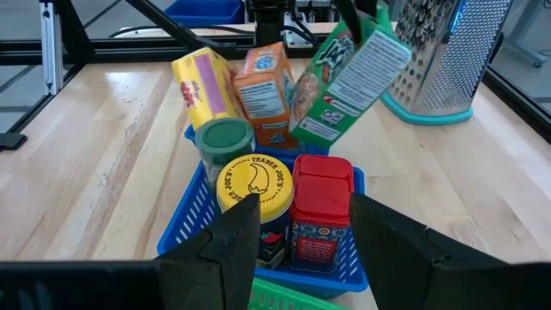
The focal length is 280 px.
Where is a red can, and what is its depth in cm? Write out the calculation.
Position in the image: (322, 172)
Edges: (316, 271), (325, 156)
Size in pixels = √((325 - 316)² + (271 - 156)²) = 115 px
Real size ≈ 9.5 cm
Distance from the camera = focal length × real size / size in pixels = 280 × 9.5 / 115 = 23.1 cm
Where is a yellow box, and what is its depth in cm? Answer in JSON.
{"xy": [203, 71], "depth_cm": 25.1}
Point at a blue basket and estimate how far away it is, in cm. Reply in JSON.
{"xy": [198, 210], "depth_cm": 24.9}
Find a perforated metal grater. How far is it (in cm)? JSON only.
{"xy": [448, 28], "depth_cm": 31.7}
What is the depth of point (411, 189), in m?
0.31
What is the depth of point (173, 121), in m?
0.40
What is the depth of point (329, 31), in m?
0.60
